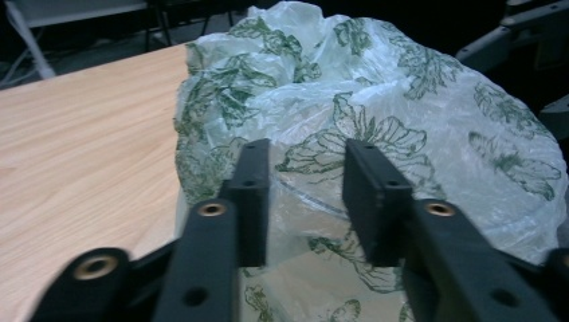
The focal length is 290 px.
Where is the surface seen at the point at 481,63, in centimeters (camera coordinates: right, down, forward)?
(13.9, -6.9, 20.4)

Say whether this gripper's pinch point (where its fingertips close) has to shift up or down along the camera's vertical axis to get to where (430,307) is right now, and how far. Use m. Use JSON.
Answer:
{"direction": "down", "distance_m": 0.031}

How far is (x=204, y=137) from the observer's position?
14.4 cm

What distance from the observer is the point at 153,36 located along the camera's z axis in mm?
1963

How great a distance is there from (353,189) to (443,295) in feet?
0.145

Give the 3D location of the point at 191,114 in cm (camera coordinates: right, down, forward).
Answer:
(-4.8, -2.4, 15.0)

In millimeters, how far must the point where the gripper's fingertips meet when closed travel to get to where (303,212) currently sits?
20

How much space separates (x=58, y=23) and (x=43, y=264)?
2079 mm

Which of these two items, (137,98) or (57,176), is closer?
(57,176)

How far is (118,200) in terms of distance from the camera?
0.288 metres

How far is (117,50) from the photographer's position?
189.7 cm

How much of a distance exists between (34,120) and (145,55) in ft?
0.707

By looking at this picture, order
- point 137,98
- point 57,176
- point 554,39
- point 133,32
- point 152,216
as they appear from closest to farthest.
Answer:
point 554,39 → point 152,216 → point 57,176 → point 137,98 → point 133,32

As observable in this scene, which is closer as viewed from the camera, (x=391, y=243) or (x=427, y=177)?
(x=391, y=243)

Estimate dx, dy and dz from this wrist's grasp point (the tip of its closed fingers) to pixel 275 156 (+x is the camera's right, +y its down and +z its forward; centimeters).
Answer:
(-1.4, -0.4, 0.9)

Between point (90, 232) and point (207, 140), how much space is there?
19.5 centimetres

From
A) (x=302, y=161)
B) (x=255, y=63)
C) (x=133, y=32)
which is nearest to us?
(x=302, y=161)

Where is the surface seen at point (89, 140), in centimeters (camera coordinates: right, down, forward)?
(-23.4, -2.5, 34.7)

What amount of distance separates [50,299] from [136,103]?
0.408 metres

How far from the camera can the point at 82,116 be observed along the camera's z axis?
1.244 ft

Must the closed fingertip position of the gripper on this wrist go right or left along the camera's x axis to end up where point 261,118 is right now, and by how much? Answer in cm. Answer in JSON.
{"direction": "left", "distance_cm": 2.1}

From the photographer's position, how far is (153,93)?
43.0 centimetres

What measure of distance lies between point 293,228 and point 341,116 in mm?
53

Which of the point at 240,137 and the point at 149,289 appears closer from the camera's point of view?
the point at 149,289

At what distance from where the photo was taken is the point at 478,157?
141 mm

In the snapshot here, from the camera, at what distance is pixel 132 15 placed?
1.931 metres

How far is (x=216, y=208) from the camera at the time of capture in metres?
0.072
